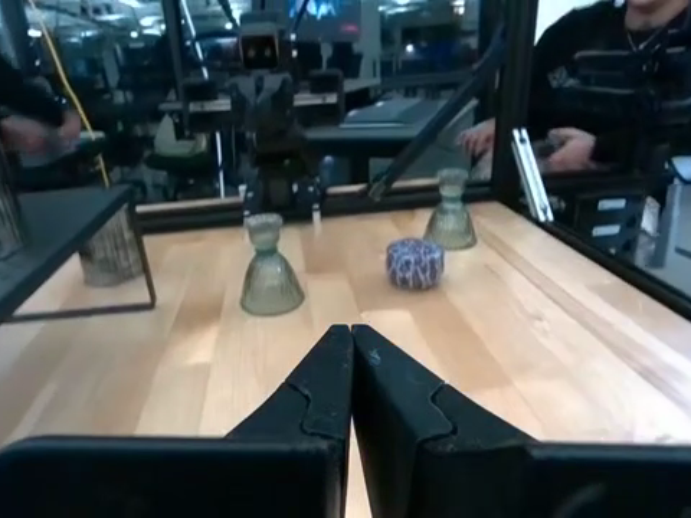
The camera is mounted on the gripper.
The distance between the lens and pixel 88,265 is 54.1 cm.
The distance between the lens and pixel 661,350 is 39.9 cm.
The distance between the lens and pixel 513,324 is 44.1 cm.
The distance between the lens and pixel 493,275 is 53.6 cm.
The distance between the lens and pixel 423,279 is 50.1 cm.
